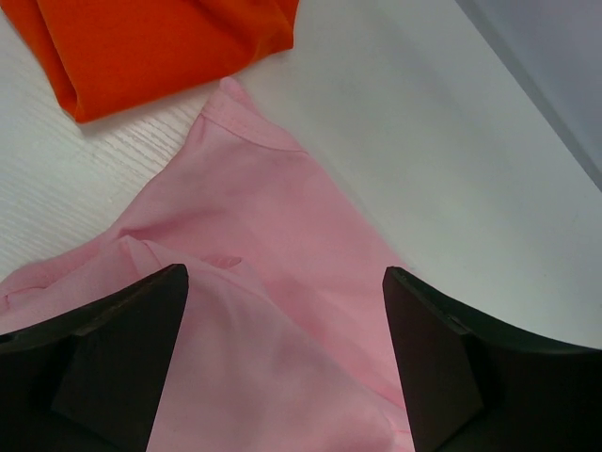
**Which is closer: the surface at (70, 160), the surface at (545, 92)?**
The closer one is the surface at (70, 160).

**Give me the depth of the surface at (363, 378). A rough figure will do.**
Depth: 0.25 m.

**The surface at (523, 34) from the surface at (70, 160), distance? A rough figure will do.**
That's roughly 0.34 m.

**I need to know which is nearer the camera, the surface at (157, 51) or the surface at (523, 34).**
Going with the surface at (157, 51).

**Any idea how far the surface at (35, 287) is from the surface at (157, 51)? A rough figure will do.**
My estimate is 0.12 m.

**How far from the camera would you say the surface at (568, 113) is? A rough figure will do.**
Maybe 0.33 m.

**Are the camera and the surface at (35, 287) separated by more than 0.41 m?**
no

**What's the straight distance from the surface at (363, 378) over to the surface at (568, 113)? A rough figure will do.**
About 0.30 m.

